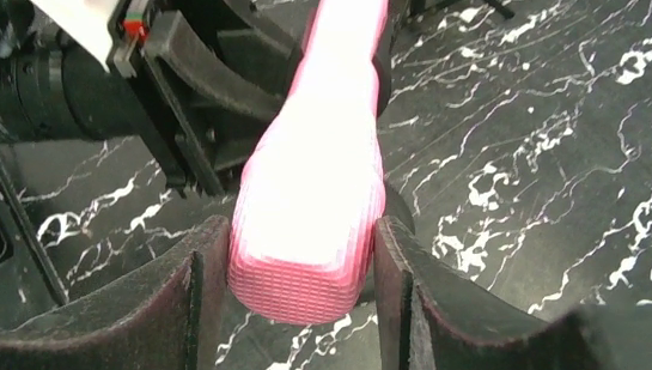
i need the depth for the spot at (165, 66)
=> 198 mm
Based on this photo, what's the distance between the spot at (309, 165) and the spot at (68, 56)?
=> 144 mm
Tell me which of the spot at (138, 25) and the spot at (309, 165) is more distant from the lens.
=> the spot at (138, 25)
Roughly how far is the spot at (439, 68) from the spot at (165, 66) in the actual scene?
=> 342 mm
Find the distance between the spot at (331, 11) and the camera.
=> 217 mm
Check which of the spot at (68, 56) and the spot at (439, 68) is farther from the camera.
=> the spot at (439, 68)
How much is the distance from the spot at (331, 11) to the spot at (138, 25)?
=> 78 mm
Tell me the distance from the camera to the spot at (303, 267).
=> 131 mm
